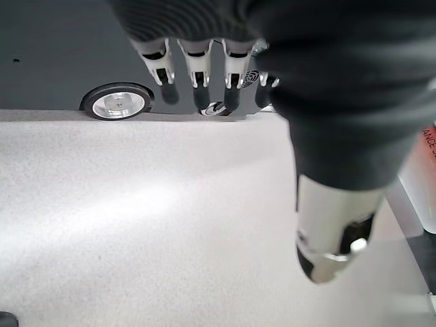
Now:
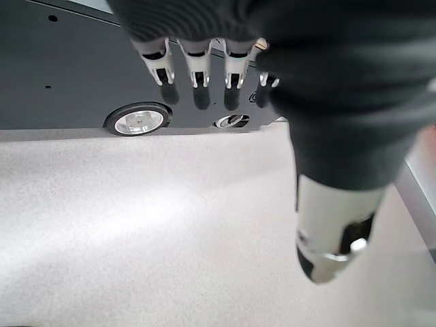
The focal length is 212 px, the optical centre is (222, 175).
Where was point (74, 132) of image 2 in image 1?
[49, 114]
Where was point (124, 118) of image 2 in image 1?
[102, 100]
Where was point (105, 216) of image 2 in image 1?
[84, 201]
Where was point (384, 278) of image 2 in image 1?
[363, 264]
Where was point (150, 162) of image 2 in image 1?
[131, 147]
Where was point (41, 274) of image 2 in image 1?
[15, 259]
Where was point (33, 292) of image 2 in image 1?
[6, 277]
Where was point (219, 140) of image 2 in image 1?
[204, 128]
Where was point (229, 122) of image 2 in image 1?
[215, 109]
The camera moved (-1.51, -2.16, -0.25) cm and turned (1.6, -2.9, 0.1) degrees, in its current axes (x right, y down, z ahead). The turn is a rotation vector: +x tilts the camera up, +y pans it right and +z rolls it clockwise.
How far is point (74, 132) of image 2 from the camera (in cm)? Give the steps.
Same point in image 1: (49, 114)
Lens distortion: small
With the camera's turn undone = (49, 114) rotated by (-1.6, 2.9, -0.1) degrees = (67, 123)
Disparity in y = 123 − 132 = -9 px, too small to triangulate
Depth ≈ 52.8 cm
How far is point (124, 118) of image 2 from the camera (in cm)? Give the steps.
Same point in image 1: (102, 100)
Lens distortion: small
With the camera's turn undone = (102, 100) rotated by (-1.6, 2.9, -0.1) degrees = (117, 109)
Disparity in y = 109 − 118 = -9 px, too small to triangulate
Depth ≈ 52.6 cm
